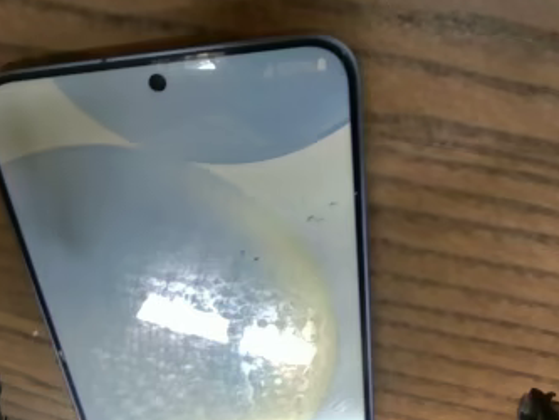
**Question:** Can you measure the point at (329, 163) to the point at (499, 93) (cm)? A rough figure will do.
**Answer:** ~4 centimeters

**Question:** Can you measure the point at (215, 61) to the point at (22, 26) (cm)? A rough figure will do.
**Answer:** ~4 centimeters

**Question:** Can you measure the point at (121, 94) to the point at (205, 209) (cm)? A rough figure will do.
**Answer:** ~3 centimeters

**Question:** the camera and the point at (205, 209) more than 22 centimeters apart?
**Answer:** No

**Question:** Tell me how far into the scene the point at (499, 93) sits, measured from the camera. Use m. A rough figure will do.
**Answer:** ~0.11 meters

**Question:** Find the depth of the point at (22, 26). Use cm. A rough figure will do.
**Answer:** ~11 centimeters

